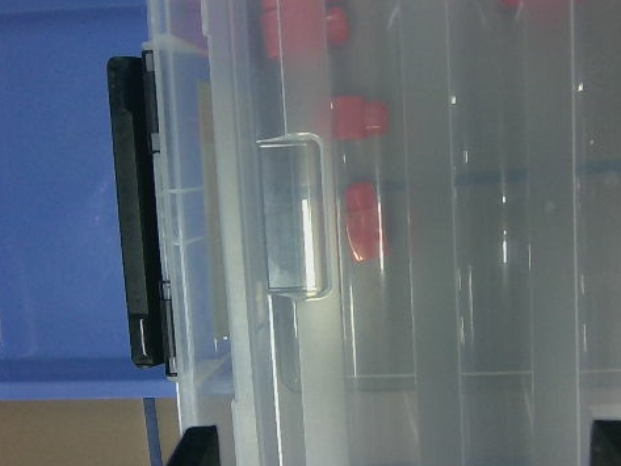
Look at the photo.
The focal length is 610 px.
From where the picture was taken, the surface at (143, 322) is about 35.0 cm away.
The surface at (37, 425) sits 53.3 cm from the camera.
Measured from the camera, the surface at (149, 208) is 34.3 cm away.
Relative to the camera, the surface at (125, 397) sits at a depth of 49.8 cm.
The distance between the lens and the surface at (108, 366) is 50.9 cm.
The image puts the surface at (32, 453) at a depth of 53.8 cm.
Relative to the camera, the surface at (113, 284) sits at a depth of 50.7 cm.
